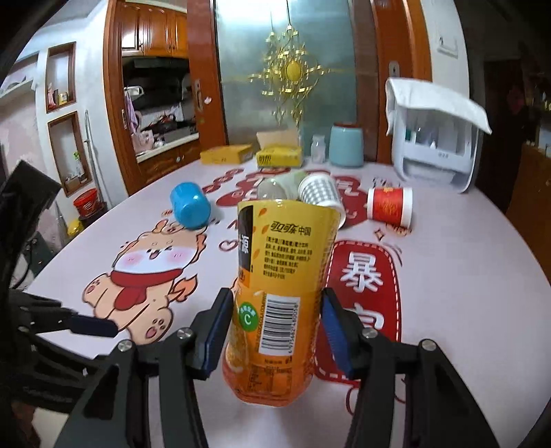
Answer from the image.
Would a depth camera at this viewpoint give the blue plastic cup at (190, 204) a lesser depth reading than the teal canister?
yes
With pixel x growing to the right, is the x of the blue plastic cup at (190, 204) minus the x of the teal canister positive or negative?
negative
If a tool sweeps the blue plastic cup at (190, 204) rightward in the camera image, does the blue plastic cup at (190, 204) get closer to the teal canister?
yes
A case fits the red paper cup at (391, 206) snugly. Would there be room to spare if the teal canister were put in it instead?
no
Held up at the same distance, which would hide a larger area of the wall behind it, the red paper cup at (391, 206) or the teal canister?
the teal canister
